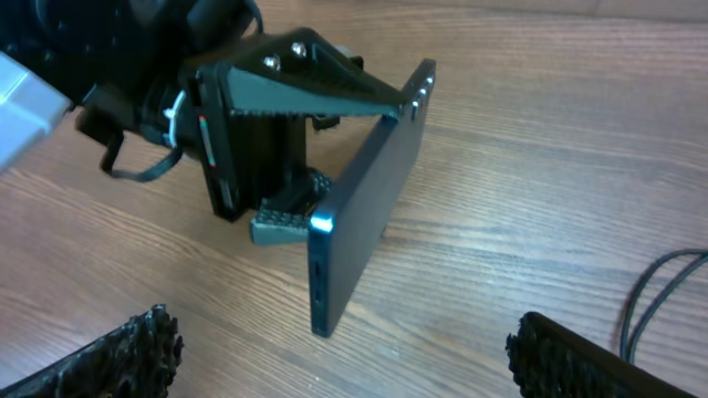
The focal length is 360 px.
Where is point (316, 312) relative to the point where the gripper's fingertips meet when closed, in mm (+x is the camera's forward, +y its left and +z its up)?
(44, 13, -10)

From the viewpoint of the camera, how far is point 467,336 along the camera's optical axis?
33.8 centimetres

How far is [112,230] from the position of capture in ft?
1.643

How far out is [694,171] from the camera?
0.322 meters

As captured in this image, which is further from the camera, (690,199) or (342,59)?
(690,199)

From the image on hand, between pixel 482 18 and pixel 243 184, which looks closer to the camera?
pixel 243 184

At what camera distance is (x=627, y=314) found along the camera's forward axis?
0.303m

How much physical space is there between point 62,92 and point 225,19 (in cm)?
10.6

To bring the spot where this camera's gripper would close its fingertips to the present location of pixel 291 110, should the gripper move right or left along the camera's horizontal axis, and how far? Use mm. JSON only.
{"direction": "left", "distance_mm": 26}

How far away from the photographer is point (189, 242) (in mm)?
457

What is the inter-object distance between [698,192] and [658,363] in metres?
0.153

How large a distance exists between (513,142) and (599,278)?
151mm

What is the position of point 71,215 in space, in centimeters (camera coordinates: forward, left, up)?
(53.2, 41.8, -2.6)

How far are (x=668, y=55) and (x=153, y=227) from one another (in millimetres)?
623

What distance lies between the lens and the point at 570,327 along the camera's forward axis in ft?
1.039

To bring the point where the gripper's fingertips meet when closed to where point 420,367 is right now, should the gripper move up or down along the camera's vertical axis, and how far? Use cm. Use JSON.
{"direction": "down", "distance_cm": 12.8}

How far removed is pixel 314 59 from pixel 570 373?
160mm

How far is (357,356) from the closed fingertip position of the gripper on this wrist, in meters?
0.296

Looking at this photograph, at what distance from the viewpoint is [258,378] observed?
38.5 centimetres

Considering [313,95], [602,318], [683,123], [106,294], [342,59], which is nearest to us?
[313,95]

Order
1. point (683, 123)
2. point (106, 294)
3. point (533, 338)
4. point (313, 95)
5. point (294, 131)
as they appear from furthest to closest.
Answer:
point (106, 294) > point (683, 123) > point (294, 131) > point (313, 95) > point (533, 338)

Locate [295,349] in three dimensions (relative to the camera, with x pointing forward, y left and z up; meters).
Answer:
(0.382, 0.059, -0.163)

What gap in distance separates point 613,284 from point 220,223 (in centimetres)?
42.1

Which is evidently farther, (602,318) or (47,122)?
(602,318)

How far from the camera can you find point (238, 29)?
0.243 metres

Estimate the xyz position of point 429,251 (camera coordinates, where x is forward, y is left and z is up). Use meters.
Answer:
(0.370, -0.081, -0.056)

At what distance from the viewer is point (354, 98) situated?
15.5 centimetres
